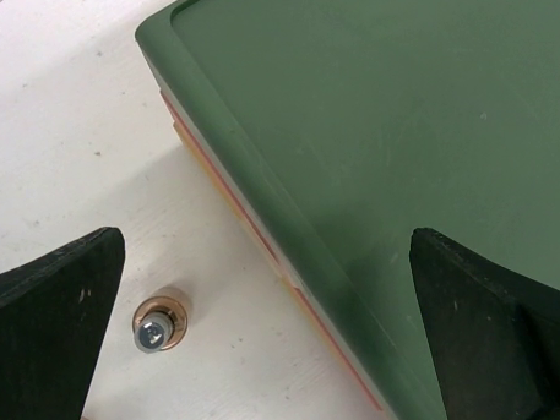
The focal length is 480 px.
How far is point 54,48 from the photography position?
1.213 feet

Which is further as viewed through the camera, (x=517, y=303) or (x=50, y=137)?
(x=50, y=137)

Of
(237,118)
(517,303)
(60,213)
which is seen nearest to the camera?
(517,303)

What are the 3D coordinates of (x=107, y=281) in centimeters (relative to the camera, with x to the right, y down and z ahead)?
(-5.0, 2.0, 13.9)

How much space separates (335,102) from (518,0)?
0.286 ft

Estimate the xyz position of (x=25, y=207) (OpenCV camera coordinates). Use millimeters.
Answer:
(-193, -2, 362)

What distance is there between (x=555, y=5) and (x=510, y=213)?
87 millimetres

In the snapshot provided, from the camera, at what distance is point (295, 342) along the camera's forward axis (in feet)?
1.254

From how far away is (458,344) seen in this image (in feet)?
0.365

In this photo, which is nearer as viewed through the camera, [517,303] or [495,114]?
[517,303]

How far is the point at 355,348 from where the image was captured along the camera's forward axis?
0.170m

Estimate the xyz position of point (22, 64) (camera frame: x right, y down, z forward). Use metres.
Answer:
(-0.201, -0.114, 0.366)

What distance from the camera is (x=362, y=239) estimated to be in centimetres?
17.0

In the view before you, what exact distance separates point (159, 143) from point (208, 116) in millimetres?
224

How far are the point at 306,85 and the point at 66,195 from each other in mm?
263

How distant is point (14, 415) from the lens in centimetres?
9.3

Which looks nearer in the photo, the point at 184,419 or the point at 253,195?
the point at 253,195

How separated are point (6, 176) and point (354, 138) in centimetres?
30.1

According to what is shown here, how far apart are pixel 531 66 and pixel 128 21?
0.310 meters

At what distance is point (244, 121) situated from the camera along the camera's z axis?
0.546 ft

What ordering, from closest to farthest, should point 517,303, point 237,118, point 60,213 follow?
point 517,303, point 237,118, point 60,213

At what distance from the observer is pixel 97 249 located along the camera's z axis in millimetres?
132

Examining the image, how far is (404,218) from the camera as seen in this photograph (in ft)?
0.567
